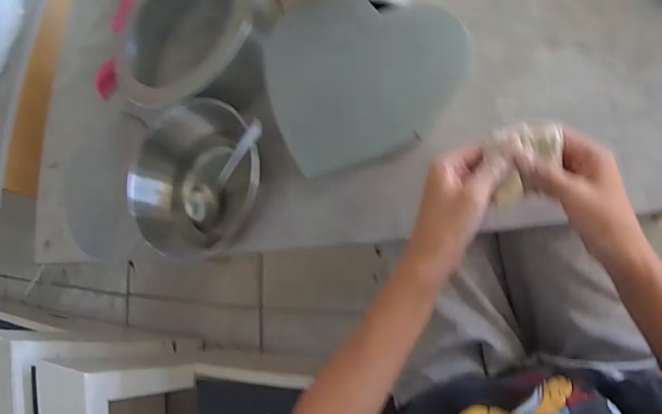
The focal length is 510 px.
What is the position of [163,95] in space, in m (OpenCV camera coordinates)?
(-0.189, -0.119, 0.531)

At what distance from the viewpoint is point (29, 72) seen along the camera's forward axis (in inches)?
30.71

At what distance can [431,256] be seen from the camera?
0.351 m

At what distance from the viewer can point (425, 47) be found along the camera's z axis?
15.49 inches

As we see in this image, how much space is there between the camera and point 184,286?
44.80 inches

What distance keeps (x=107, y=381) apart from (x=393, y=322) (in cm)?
41.6

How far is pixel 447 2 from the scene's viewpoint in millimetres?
496

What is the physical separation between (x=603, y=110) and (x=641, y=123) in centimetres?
3.9

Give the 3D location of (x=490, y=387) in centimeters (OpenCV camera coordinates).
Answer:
(13.4, 16.0, 40.7)

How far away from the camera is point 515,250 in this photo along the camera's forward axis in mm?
484

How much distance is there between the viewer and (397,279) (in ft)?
1.192

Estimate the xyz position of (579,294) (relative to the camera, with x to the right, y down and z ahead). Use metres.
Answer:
(0.232, 0.086, 0.431)

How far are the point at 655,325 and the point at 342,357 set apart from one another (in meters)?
0.242

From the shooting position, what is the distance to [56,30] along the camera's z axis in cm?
76.0

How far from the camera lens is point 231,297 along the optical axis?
1091 millimetres
